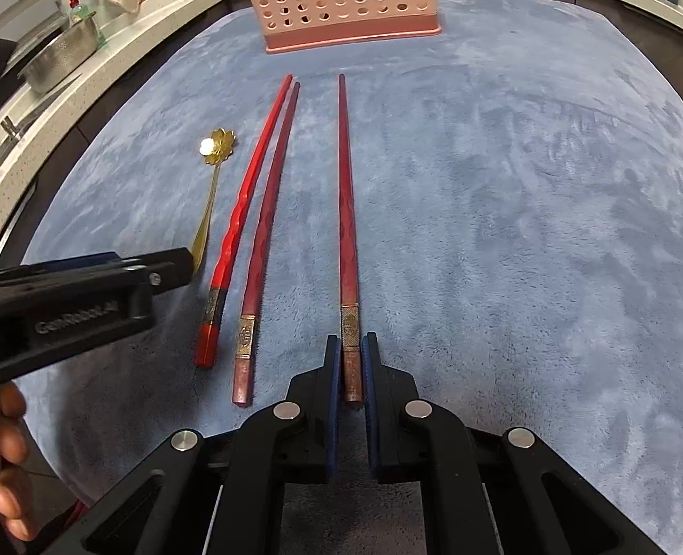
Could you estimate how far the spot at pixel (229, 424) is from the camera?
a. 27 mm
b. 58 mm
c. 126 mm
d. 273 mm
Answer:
c. 126 mm
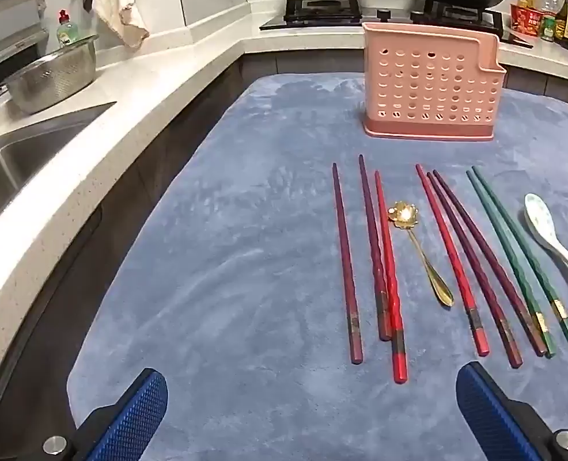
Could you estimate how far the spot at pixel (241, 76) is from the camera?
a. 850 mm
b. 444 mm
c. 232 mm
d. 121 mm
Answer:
a. 850 mm
